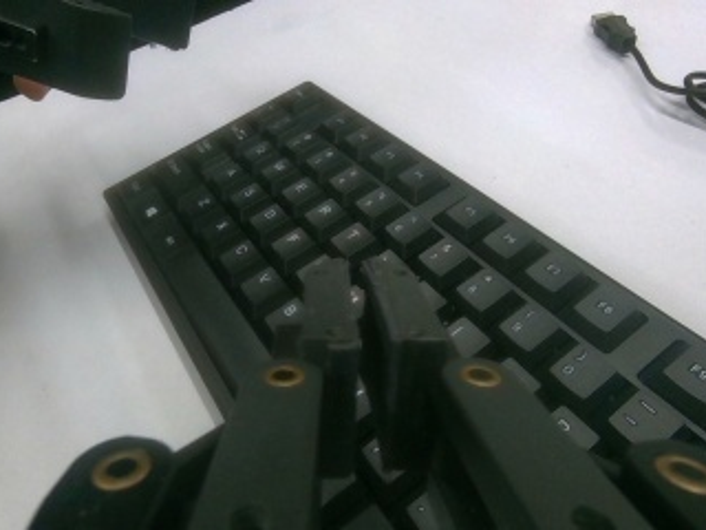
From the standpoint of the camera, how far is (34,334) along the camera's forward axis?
196 mm

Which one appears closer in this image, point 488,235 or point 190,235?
point 488,235

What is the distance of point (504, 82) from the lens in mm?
280

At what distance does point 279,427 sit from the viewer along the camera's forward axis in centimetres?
5.6

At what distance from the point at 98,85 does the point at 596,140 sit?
8.61 inches

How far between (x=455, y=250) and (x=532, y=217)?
2.26 inches

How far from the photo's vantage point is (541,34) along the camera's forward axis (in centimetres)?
30.9

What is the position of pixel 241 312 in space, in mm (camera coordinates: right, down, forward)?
(-41, 17, 173)

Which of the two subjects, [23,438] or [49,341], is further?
[49,341]

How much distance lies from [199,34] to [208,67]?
57 millimetres

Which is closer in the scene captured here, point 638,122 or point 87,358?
point 87,358

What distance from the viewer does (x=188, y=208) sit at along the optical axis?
0.207 meters

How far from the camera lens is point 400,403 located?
0.074 metres

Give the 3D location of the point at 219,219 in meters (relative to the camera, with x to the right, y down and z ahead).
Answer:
(-0.057, -0.019, 0.200)

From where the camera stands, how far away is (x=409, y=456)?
2.98 inches

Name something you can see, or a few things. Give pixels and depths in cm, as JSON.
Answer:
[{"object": "keyboard", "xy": [373, 208], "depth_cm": 19.2}]

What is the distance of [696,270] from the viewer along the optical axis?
187mm
